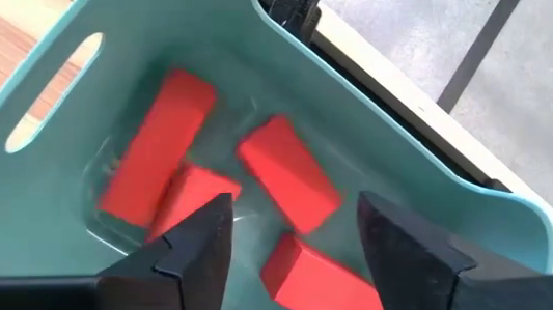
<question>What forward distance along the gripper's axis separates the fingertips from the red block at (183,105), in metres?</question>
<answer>Looks like 0.066 m.</answer>
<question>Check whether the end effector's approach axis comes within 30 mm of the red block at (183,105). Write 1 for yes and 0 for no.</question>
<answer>0</answer>
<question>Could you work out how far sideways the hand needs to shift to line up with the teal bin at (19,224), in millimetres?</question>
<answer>For the teal bin at (19,224): 108 mm left.</answer>
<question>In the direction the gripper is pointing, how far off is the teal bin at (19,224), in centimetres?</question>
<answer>Around 1.7 cm to go.</answer>
